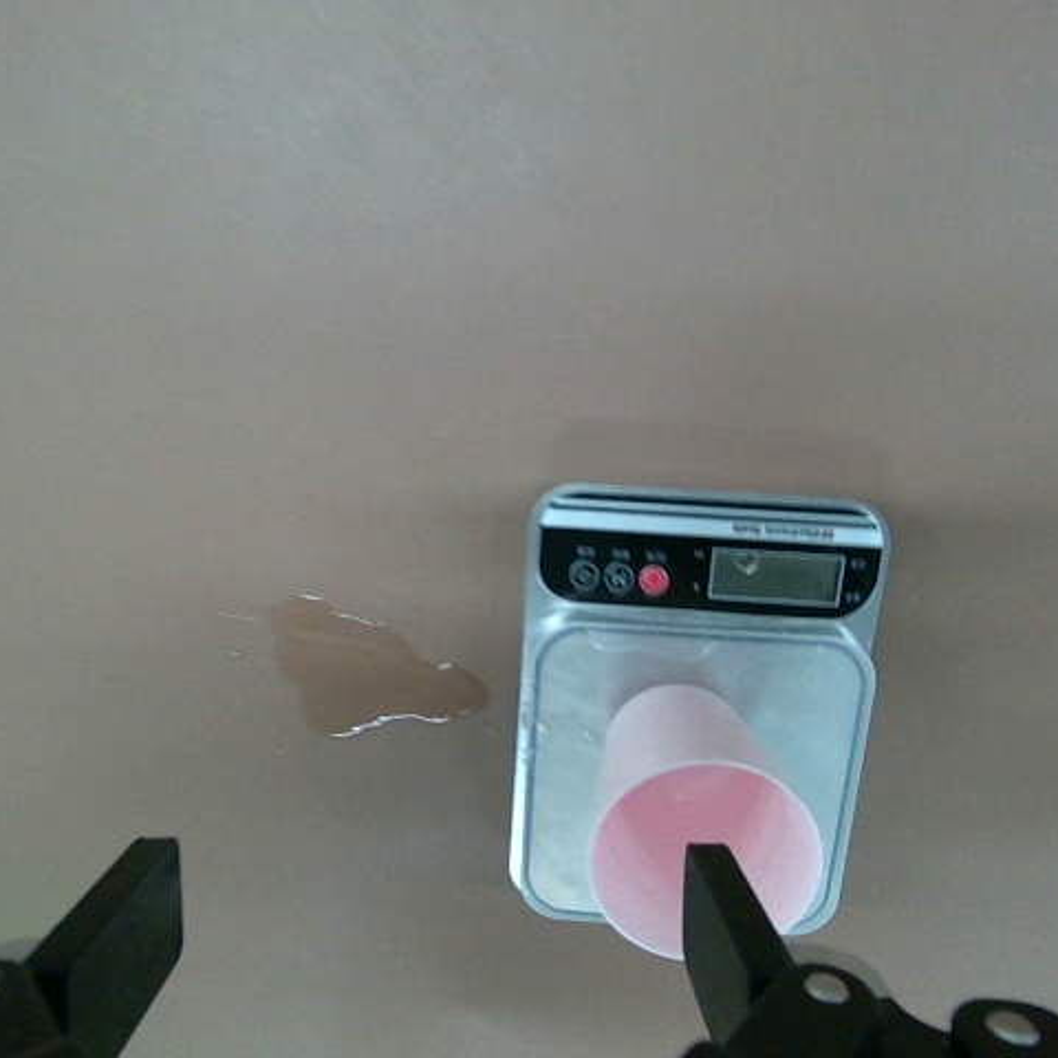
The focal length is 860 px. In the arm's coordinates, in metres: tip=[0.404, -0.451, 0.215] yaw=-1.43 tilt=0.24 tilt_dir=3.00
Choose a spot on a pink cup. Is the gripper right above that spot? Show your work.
Pink cup: pixel (715, 761)
Going straight down, the gripper lands at: (499, 521)
Error right in the picture ≈ 0.079 m
Error up in the picture ≈ -0.054 m
Picture right, in the arm's axes = (cos(yaw), sin(yaw)) = (cos(-1.43), sin(-1.43)) = (0.140, -0.990)
Picture up, in the arm's axes = (-sin(yaw), cos(yaw)) = (0.990, 0.140)
Move = error right × picture right + error up × picture up = 0.079 × (0.140, -0.990) + (-0.054) × (0.990, 0.140) = (-0.042, -0.086) m
Goal = tip + move = (0.404, -0.451) + (-0.042, -0.086) = (0.362, -0.537) m
Length of the move = √((-0.042)² + (-0.086)²) = 0.096 m
Lined up (within 0.02 m)? 0.096 ≥ 0.02, so no
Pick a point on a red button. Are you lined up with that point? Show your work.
Red button: pixel (651, 578)
Going straight down, the gripper lands at: (499, 521)
Error right in the picture ≈ 0.064 m
Error up in the picture ≈ -0.017 m
Picture right, in the arm's axes = (cos(yaw), sin(yaw)) = (cos(-1.43), sin(-1.43)) = (0.140, -0.990)
Picture up, in the arm's axes = (-sin(yaw), cos(yaw)) = (0.990, 0.140)
Move = error right × picture right + error up × picture up = 0.064 × (0.140, -0.990) + (-0.017) × (0.990, 0.140) = (-0.008, -0.066) m
Goal = tip + move = (0.404, -0.451) + (-0.008, -0.066) = (0.396, -0.517) m
Length of the move = √((-0.008)² + (-0.066)²) = 0.066 m
Lined up (within 0.02 m)? 0.066 ≥ 0.02, so no
